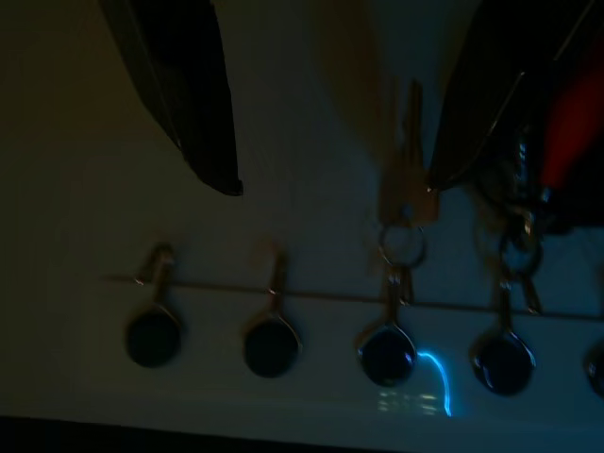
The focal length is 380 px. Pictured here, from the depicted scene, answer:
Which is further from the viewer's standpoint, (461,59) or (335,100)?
(335,100)

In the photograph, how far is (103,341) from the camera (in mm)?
133

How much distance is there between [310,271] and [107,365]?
0.081 metres

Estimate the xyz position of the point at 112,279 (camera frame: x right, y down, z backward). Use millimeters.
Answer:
(-67, 17, -132)

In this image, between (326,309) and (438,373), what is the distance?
1.80 inches

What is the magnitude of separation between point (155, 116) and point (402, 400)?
12.0cm

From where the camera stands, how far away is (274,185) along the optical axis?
129mm

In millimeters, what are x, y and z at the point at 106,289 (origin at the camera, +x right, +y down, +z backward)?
(-70, 20, -132)

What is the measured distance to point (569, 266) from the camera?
129 mm

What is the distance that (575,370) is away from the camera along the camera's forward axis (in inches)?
5.07

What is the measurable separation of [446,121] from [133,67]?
0.073m

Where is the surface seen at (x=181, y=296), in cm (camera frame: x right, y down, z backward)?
(-4.2, 2.2, -13.1)

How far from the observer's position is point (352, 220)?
0.129 meters

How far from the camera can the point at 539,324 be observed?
12.9cm

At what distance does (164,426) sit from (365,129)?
12.8 cm

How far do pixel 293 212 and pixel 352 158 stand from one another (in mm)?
27

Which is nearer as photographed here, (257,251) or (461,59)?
(461,59)

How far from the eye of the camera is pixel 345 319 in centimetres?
13.0

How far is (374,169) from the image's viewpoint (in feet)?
0.419

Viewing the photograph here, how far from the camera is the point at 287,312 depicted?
13.0 cm

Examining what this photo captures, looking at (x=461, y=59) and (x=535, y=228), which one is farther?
(x=535, y=228)
